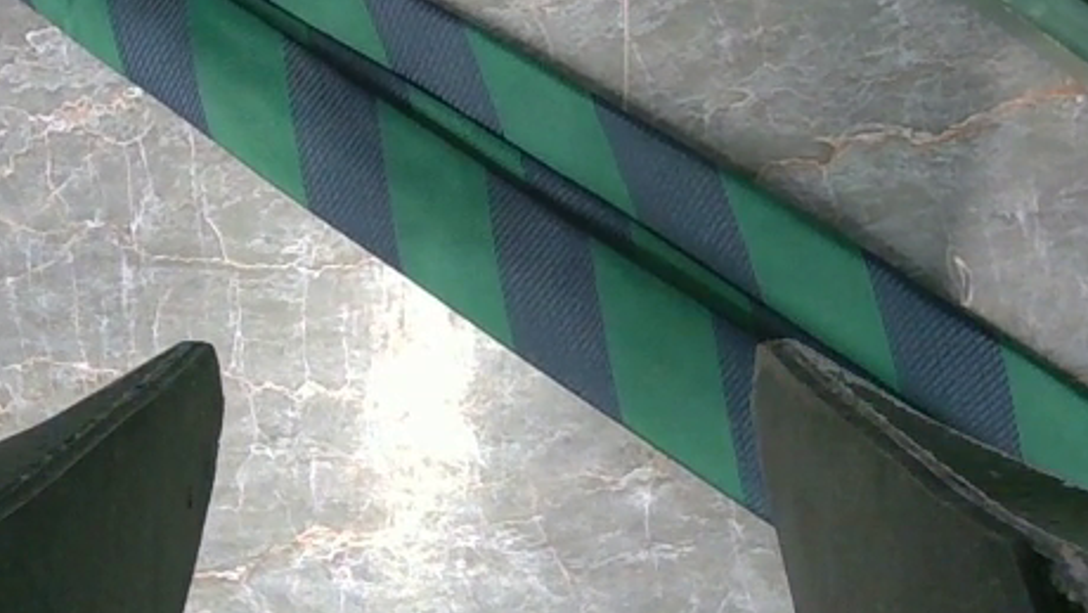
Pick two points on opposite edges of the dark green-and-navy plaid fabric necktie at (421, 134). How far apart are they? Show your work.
Real size ~ 5.7 cm
Edges: (356, 239), (486, 33)
Size in pixels = sqrt((486 - 356)**2 + (239 - 33)**2) = 244 px
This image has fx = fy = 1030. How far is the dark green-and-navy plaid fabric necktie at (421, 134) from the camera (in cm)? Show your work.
Distance = focal length * real size / size in pixels = 1030 * 5.7 / 244 = 24.1 cm
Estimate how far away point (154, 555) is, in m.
0.118
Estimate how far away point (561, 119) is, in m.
0.229
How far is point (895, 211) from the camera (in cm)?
21.4
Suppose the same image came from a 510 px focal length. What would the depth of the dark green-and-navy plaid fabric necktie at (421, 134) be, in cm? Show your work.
Distance = focal length * real size / size in pixels = 510 * 5.7 / 244 = 11.9 cm
